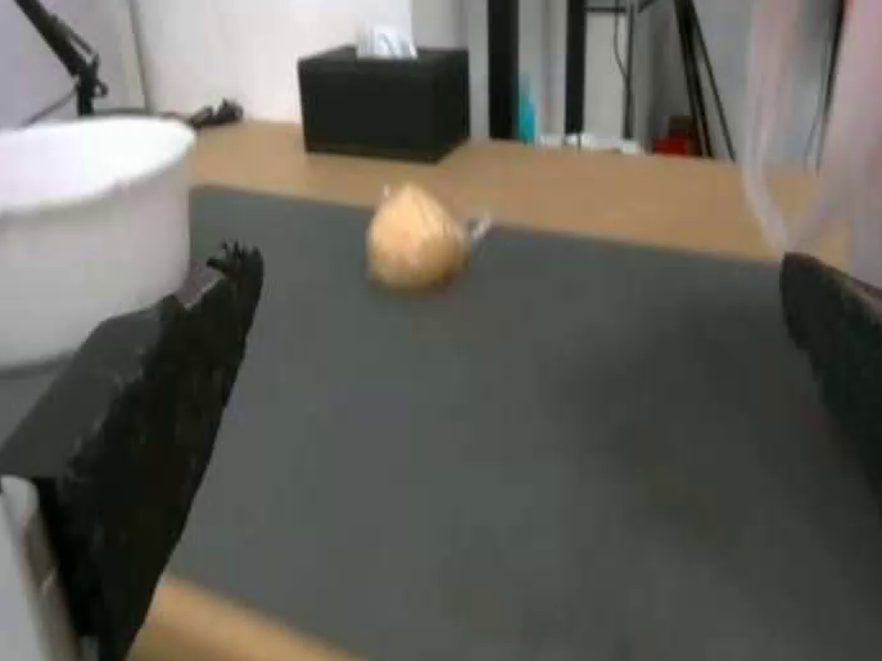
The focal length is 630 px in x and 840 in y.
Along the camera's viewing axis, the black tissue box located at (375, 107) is 81 cm out.
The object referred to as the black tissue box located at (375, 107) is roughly 23 cm long.
